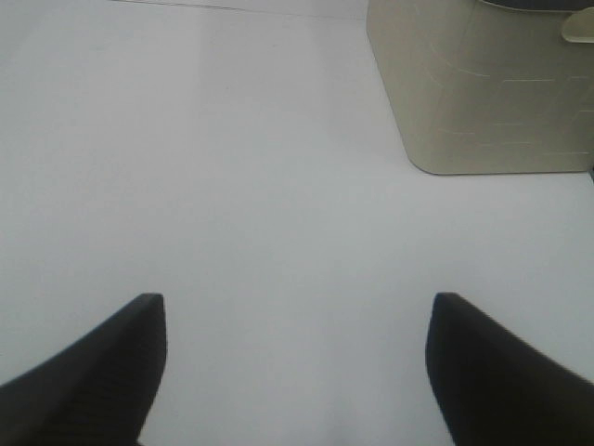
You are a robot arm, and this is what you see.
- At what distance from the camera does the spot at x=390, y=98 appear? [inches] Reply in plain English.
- Relative to the camera, the spot at x=390, y=98 sits at a depth of 21.6 in.
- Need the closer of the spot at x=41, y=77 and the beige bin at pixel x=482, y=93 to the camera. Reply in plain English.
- Of the spot at x=41, y=77 and the beige bin at pixel x=482, y=93, the camera is closer to the beige bin at pixel x=482, y=93.
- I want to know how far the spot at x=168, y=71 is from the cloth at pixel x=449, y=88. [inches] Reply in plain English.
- I'd need a view that shows the cloth, and this one doesn't.
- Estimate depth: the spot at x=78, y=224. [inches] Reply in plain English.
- Along the camera's viewing axis, the spot at x=78, y=224 is 16.4 in out.
